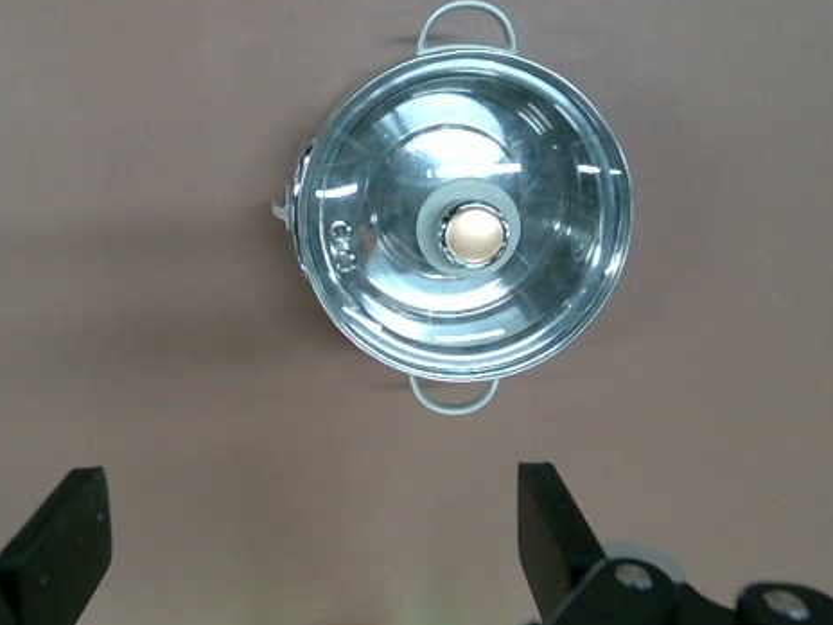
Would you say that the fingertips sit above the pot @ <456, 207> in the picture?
No.

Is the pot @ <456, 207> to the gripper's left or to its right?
Should be right.

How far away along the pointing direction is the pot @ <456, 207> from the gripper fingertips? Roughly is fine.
Looks like 0.30 m.

